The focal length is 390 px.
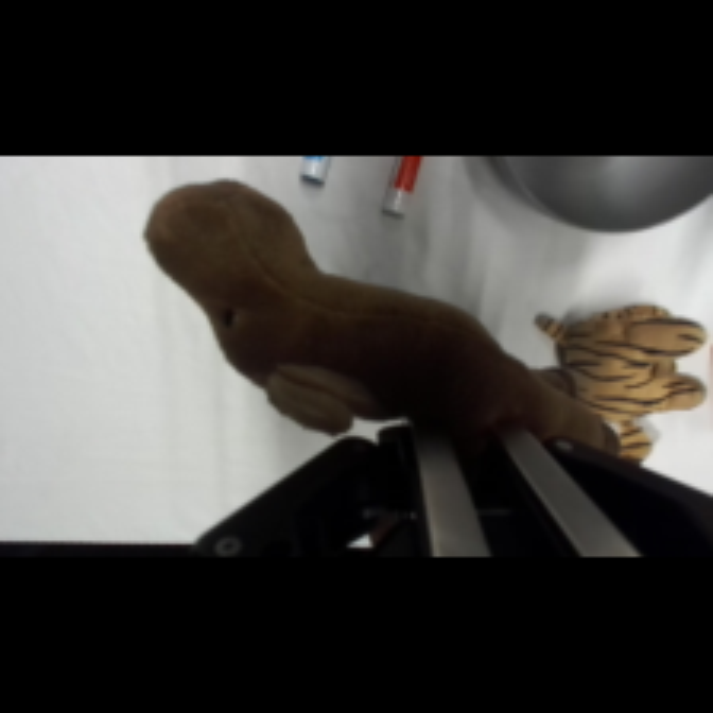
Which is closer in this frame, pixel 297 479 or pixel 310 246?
pixel 297 479

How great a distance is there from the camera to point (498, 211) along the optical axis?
0.996 feet

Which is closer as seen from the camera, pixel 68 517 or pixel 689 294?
pixel 689 294

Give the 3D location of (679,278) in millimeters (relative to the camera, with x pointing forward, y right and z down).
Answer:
(320, 267, -69)

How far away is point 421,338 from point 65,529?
445mm

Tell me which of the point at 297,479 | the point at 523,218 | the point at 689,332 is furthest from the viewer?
the point at 523,218

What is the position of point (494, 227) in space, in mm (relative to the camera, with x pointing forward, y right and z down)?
(307, 109, -107)

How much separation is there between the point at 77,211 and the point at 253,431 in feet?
0.738

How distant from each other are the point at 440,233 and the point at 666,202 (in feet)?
0.494

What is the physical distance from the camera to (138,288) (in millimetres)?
317

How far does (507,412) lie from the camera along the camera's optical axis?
118 millimetres

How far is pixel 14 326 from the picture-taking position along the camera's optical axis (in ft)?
1.062

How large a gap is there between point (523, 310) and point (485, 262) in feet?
0.175

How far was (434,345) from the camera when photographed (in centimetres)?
11.2

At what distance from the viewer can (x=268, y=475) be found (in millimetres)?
367

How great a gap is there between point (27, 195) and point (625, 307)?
488mm

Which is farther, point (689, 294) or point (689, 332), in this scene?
point (689, 294)

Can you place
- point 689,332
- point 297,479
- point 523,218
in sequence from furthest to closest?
point 523,218 > point 689,332 > point 297,479

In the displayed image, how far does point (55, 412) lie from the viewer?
1.136ft

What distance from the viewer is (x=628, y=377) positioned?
28.1 centimetres

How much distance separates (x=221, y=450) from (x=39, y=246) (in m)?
0.222

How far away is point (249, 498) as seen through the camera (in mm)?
373

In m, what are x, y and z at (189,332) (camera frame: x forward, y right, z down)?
(0.328, -0.143, -0.025)
